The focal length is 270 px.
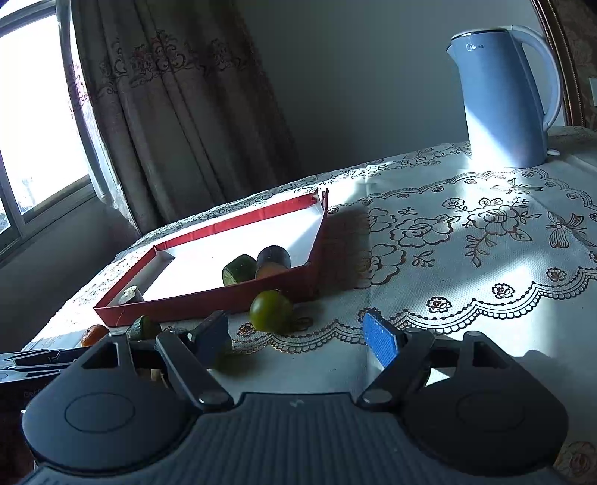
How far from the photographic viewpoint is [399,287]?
0.696 feet

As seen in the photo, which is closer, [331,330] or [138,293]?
[331,330]

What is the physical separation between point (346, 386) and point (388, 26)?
4.183 feet

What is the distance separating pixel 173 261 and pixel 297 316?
314mm

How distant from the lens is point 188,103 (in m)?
0.913

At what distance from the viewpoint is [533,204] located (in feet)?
0.733

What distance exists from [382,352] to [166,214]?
91.0 cm

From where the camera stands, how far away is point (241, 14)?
1060mm

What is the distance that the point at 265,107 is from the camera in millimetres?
1262

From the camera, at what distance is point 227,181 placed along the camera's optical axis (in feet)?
3.497

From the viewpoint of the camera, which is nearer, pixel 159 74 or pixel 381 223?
pixel 381 223

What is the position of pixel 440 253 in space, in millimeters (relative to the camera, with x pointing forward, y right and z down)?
(230, 131, 5)

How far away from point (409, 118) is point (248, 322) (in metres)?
1.114

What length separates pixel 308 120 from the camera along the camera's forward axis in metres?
1.239

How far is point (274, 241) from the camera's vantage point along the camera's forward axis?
0.375m

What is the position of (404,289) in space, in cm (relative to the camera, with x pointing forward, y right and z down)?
(20.8, 8.6, 3.2)

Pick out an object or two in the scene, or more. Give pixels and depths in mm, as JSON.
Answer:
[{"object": "round green fruit", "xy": [270, 311], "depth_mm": 208}]

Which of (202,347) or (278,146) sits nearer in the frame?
(202,347)
